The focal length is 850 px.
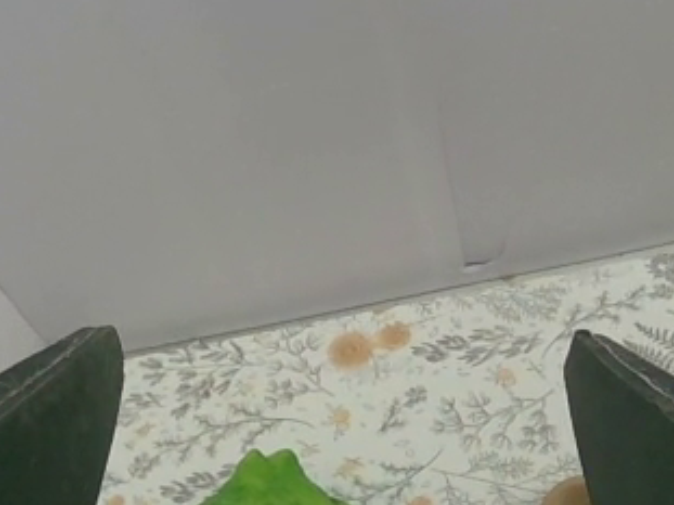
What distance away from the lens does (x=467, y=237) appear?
2.452 feet

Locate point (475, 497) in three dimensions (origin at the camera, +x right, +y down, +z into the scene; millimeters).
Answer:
(104, 182, 632)

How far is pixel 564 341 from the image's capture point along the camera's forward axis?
70.6cm

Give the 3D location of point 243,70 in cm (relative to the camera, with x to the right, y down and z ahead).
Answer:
(-6.6, -13.0, 61.1)

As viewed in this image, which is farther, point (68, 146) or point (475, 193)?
point (475, 193)

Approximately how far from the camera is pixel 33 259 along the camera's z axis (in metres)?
0.729

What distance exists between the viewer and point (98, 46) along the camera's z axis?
0.588 metres

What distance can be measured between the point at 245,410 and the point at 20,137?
0.948ft

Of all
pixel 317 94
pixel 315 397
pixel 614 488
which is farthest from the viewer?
pixel 315 397

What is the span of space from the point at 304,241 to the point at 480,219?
0.153m

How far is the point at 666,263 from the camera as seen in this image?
73.6 centimetres

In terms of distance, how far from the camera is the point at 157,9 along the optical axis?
571 millimetres

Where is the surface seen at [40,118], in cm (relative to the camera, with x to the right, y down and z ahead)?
(-21.8, -9.9, 62.6)

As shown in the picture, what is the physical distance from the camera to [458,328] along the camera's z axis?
739mm

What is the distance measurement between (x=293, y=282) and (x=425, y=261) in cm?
12.1

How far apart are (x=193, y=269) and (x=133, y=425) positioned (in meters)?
0.147

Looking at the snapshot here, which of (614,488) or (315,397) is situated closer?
(614,488)

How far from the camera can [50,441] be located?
0.118 metres

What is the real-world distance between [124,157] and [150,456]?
255mm

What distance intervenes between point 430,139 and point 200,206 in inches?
7.66

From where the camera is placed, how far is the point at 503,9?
592 millimetres

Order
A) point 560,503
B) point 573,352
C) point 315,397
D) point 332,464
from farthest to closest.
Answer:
point 315,397 → point 332,464 → point 560,503 → point 573,352

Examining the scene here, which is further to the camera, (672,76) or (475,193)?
(475,193)
